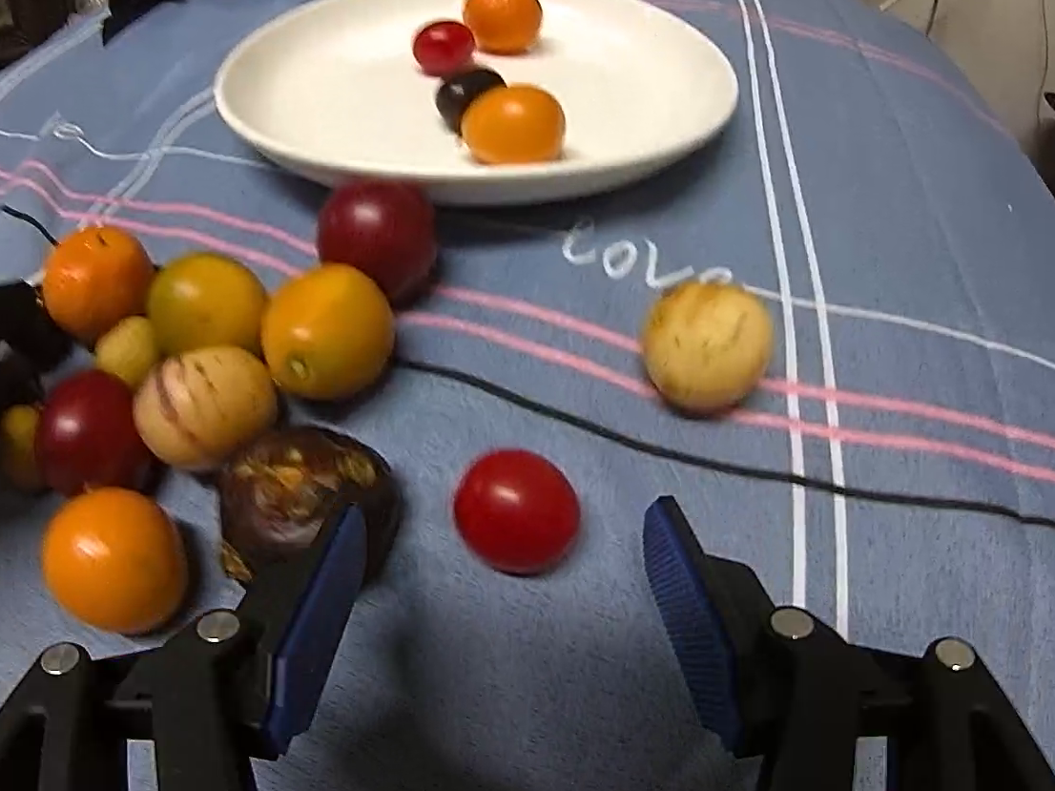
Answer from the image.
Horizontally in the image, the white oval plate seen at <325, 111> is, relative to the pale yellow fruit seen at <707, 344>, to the left.
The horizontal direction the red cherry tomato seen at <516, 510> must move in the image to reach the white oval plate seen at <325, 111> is left.
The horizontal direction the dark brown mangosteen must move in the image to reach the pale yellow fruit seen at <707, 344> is right.
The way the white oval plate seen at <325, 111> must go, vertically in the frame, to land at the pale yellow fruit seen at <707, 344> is down.
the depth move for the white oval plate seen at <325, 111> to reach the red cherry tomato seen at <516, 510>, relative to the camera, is closer
